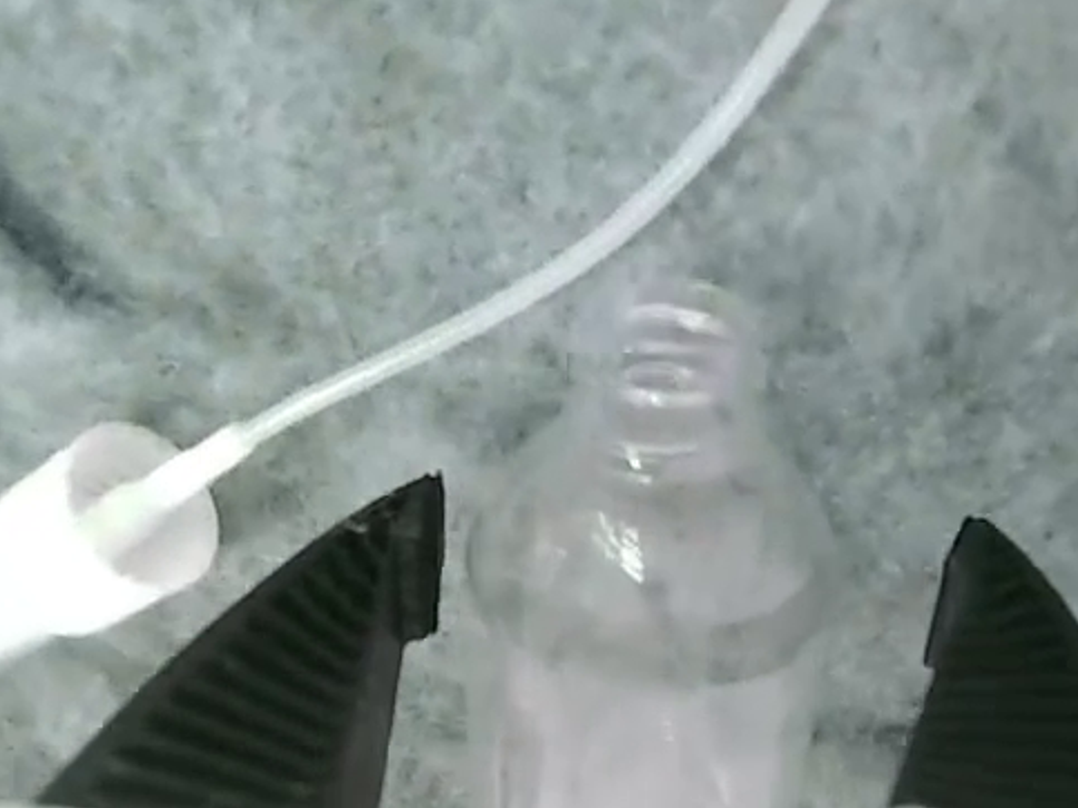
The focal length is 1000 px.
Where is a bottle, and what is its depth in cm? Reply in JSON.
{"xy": [648, 552], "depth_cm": 14.2}
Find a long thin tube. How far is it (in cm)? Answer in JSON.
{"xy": [226, 447], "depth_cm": 13.4}
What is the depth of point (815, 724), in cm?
15.6
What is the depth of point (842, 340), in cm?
13.0
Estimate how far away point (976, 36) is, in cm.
11.5
